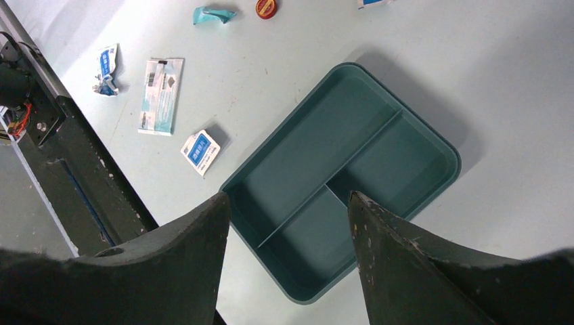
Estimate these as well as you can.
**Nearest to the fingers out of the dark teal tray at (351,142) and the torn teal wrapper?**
The dark teal tray.

